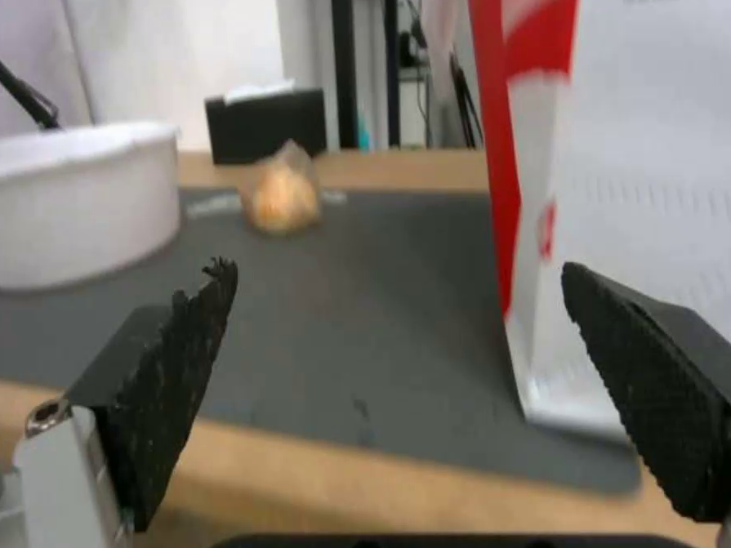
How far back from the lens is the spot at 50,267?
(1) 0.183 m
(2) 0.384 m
2
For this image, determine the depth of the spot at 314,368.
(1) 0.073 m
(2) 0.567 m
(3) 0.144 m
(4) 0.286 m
4
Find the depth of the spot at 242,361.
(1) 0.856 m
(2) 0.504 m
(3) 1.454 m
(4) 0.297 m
4
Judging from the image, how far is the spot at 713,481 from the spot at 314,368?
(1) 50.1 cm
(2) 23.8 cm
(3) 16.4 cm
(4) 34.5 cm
2
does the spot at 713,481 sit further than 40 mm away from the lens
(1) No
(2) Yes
2
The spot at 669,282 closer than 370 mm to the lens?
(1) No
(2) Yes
2
